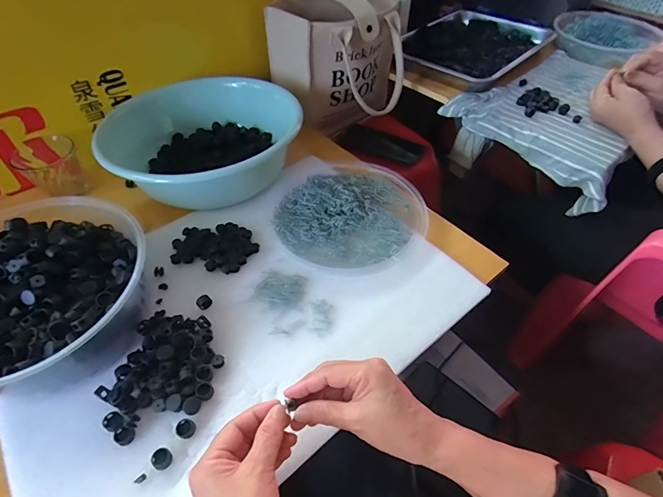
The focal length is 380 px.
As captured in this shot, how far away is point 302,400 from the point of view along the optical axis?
363mm

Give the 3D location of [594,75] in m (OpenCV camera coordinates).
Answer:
(0.524, -0.344, 0.760)

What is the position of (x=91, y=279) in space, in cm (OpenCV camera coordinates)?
(-27.8, 3.5, 44.2)

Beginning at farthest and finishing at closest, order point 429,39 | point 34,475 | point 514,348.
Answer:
1. point 514,348
2. point 429,39
3. point 34,475

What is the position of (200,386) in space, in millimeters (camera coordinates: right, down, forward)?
(-143, 152, 418)

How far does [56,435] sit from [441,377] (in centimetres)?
61.3

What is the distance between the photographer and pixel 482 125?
0.69 m

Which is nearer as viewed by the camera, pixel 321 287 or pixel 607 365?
pixel 321 287

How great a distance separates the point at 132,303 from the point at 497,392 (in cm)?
65.5

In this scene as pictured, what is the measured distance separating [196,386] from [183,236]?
0.23 meters

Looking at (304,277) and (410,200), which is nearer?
(304,277)

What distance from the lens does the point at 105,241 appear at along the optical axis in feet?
1.57

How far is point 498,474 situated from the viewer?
1.044 feet

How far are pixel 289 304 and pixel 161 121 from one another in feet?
1.25

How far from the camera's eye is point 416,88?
0.78 meters

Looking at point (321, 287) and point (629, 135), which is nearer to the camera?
point (321, 287)

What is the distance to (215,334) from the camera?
463 millimetres

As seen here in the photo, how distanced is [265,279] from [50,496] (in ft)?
0.99

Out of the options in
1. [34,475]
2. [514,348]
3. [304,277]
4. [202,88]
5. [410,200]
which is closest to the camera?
[34,475]

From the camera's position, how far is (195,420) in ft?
1.32

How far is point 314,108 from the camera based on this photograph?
29.65 inches

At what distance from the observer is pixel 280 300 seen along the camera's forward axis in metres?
0.49

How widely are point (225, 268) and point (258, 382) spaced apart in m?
0.17
